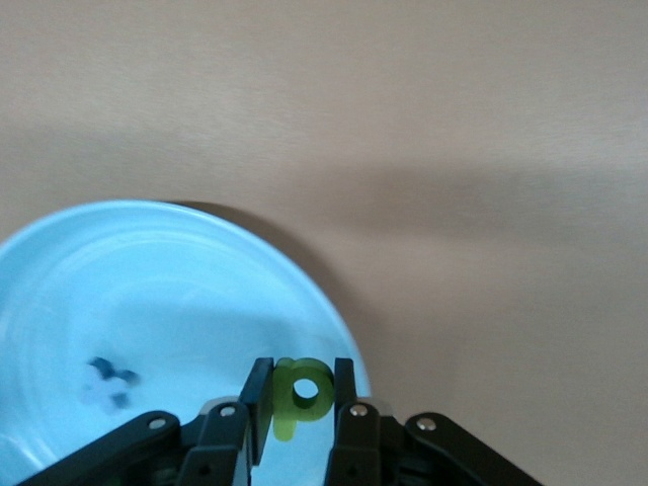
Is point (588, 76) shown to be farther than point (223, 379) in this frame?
No

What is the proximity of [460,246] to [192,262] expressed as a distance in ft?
0.415

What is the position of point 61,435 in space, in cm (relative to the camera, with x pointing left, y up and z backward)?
(14.3, -10.2, -21.0)

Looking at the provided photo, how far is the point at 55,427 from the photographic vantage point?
0.684ft

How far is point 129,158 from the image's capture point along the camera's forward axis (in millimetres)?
184

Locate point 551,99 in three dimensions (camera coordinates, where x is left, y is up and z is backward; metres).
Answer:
(-0.097, 0.064, -0.168)

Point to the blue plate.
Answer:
(183, 294)

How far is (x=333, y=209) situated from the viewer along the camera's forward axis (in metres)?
0.183

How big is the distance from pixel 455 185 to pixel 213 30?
12.7 centimetres

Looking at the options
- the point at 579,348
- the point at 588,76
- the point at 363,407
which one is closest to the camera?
the point at 363,407

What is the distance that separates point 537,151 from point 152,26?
0.588 feet

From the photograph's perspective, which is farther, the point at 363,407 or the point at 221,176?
the point at 221,176

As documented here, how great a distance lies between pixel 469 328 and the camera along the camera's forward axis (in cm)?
19.1

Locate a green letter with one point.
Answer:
(305,393)

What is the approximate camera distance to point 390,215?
0.182 m

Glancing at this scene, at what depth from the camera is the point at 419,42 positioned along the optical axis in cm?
16.7

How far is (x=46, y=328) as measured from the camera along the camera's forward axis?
0.197 metres

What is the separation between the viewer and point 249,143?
18.0cm

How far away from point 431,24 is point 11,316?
238 mm
